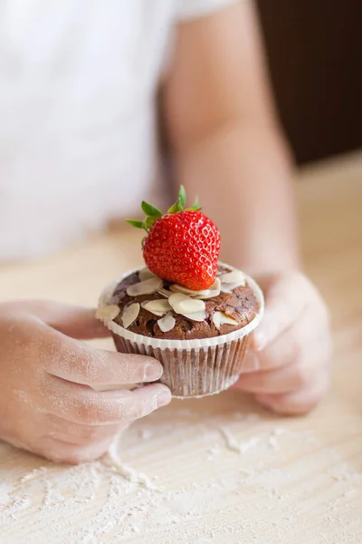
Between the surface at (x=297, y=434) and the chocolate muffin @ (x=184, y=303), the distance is 11 centimeters.
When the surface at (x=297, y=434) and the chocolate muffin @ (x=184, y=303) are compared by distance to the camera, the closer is the chocolate muffin @ (x=184, y=303).
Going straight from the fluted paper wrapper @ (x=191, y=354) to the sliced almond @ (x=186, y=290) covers 3 centimeters.
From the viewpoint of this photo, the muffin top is 42 centimeters away.
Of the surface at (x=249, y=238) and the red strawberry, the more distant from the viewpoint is the surface at (x=249, y=238).
